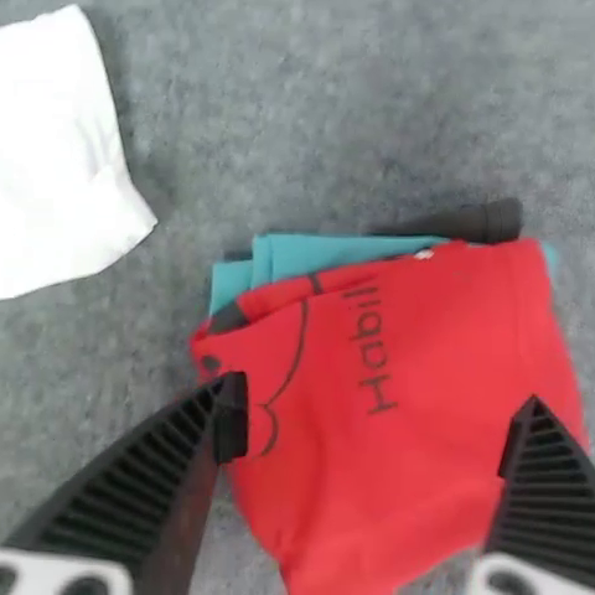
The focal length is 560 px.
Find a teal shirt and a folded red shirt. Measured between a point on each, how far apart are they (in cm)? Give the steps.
Teal shirt: pixel (309, 254), depth ≈ 26.9 cm
Folded red shirt: pixel (408, 410), depth ≈ 26.5 cm
Offset in the image plane ≈ 8.8 cm
Depth offset = 26.9 - 26.5 = 0.4 cm
Total distance = sqrt(offset in the image plane^2 + depth offset^2) = sqrt(8.8^2 + 0.4^2) = 8.8 cm
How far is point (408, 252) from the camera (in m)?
0.28
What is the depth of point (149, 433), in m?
0.11
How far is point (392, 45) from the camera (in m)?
0.31
